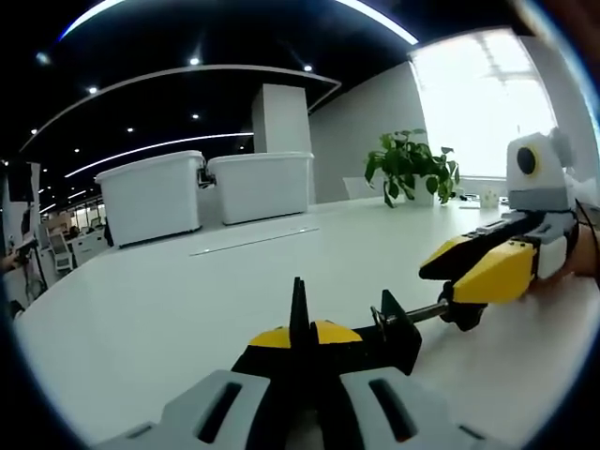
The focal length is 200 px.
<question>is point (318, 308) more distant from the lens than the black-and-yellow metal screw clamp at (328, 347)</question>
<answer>yes</answer>
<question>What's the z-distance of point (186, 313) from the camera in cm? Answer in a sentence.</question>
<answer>Relative to the camera, point (186, 313) sits at a depth of 15.6 cm.</answer>
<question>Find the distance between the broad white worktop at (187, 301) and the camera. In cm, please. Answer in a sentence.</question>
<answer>In this image, the depth of the broad white worktop at (187, 301) is roughly 17.9 cm.</answer>
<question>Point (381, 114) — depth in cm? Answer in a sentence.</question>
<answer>The range from the camera to point (381, 114) is 257.6 cm.</answer>
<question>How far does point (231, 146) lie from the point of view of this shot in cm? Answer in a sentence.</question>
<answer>From the lens, point (231, 146) is about 450.3 cm away.</answer>
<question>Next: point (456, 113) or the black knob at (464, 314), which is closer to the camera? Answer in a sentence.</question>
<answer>Of point (456, 113) and the black knob at (464, 314), nearest the camera position is the black knob at (464, 314).</answer>
